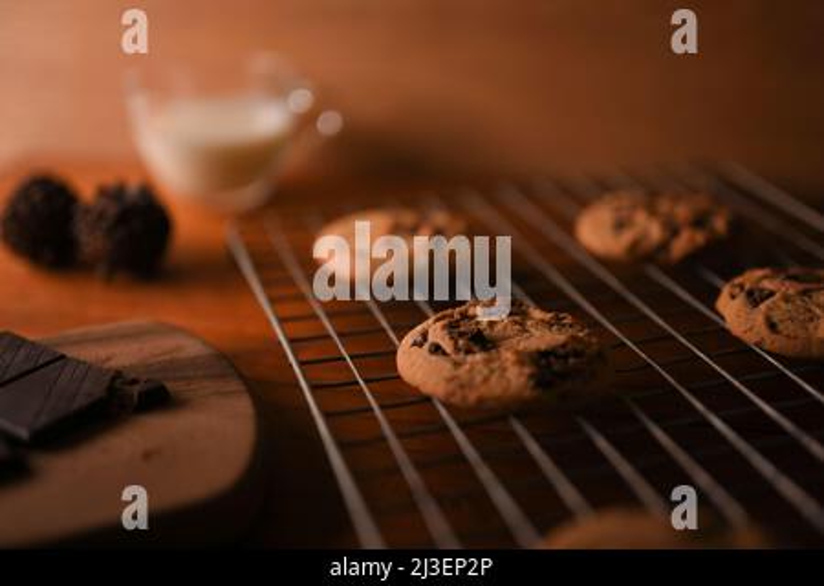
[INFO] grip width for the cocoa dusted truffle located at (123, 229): 4 centimeters.
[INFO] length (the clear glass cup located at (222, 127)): 10 centimeters.
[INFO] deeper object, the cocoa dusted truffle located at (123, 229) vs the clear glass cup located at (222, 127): The clear glass cup.
